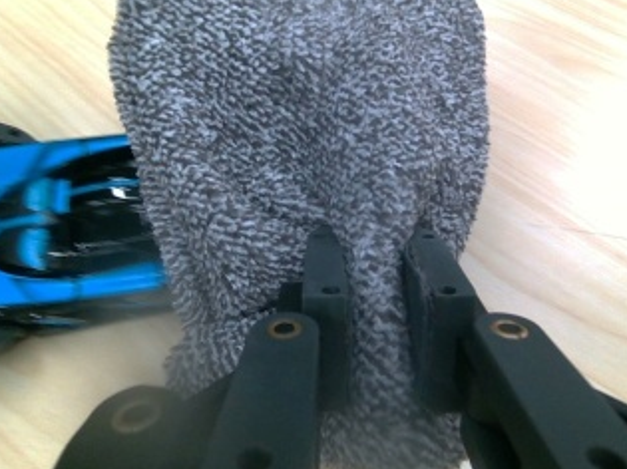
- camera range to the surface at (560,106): 19.7 cm
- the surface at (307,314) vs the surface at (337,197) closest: The surface at (307,314)
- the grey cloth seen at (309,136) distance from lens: 10.1 cm
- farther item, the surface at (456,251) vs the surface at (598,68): The surface at (598,68)
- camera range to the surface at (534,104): 19.8 cm
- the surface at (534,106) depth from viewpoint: 19.7 cm
